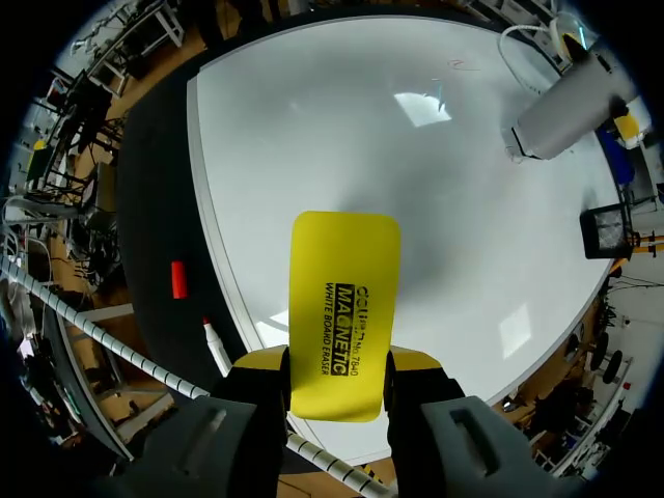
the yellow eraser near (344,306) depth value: 8.7 centimeters
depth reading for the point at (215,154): 18.5 centimeters
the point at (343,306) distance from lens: 8.7 centimeters
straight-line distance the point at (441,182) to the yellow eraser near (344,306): 15.8 centimeters
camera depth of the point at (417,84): 18.5 centimeters
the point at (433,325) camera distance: 17.5 centimeters
